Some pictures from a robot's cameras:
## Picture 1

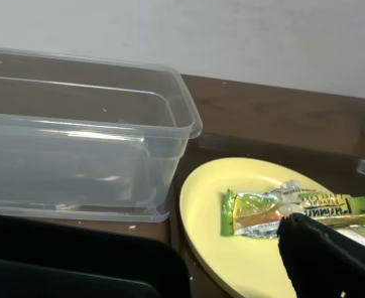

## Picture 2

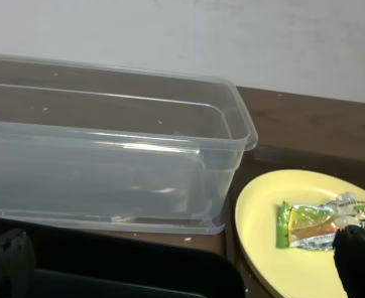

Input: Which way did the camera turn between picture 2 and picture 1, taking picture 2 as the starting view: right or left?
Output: right
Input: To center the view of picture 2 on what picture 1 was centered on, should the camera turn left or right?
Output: right
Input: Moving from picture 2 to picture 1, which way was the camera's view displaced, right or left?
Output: right
